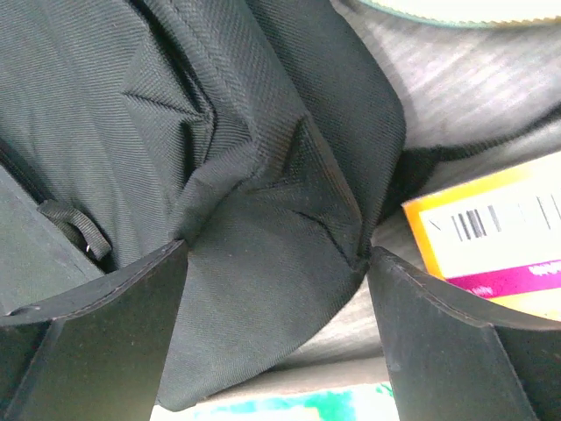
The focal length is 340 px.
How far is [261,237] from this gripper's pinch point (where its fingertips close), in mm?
21

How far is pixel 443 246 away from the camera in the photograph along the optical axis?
0.422 feet

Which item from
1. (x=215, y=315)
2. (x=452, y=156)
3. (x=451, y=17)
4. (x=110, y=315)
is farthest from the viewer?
(x=215, y=315)

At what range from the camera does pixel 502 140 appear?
0.122 metres

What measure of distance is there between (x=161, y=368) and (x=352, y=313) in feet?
0.296

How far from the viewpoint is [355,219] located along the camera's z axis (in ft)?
0.366

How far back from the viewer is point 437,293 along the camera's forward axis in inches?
3.59

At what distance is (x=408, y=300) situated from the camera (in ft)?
0.332

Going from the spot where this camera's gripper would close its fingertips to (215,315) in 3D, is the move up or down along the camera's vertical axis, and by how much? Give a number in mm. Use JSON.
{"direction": "down", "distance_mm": 31}

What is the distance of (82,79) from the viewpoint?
0.149 m

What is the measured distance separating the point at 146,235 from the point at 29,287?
15.0 centimetres

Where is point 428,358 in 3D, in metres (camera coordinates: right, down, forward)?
(0.038, 0.038, 0.088)

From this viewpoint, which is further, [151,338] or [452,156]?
[452,156]

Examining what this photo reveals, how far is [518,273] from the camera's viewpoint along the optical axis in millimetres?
116

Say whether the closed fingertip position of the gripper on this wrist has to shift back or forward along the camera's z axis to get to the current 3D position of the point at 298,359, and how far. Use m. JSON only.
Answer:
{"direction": "forward", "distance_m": 0.039}

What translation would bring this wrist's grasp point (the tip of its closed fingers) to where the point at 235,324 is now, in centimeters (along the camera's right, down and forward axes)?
(-1.8, 3.4, 0.7)

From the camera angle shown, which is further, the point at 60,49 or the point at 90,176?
the point at 90,176

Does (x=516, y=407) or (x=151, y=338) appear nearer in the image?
(x=516, y=407)

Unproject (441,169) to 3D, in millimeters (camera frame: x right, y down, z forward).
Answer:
(63, -16, 135)

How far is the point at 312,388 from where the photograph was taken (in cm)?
15.8

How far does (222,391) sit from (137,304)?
120mm

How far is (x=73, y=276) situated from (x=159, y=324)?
0.438 feet

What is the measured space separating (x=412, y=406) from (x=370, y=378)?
51 millimetres

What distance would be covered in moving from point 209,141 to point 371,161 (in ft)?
0.182

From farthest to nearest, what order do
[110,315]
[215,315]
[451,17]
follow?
[215,315] → [451,17] → [110,315]

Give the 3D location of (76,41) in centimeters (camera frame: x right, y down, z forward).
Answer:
(-8.1, -6.7, 13.4)

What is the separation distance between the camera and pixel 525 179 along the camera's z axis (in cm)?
11.1
